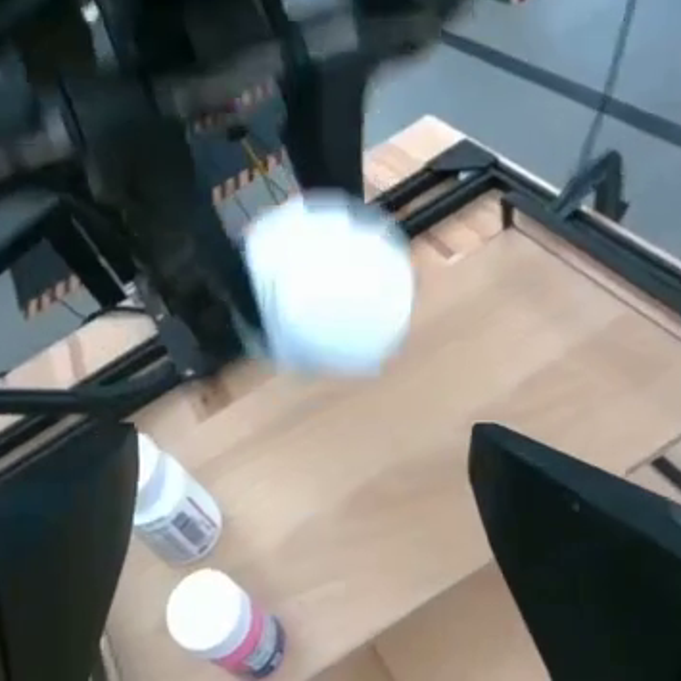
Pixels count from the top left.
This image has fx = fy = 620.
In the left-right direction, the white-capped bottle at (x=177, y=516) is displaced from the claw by 0.055 metres to the left.
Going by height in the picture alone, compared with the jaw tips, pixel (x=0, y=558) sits lower.
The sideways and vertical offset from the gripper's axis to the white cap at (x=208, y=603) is 0.032 metres to the left and 0.174 metres down.
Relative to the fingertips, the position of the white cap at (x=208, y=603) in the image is lower.
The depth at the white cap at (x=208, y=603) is 0.308 metres.
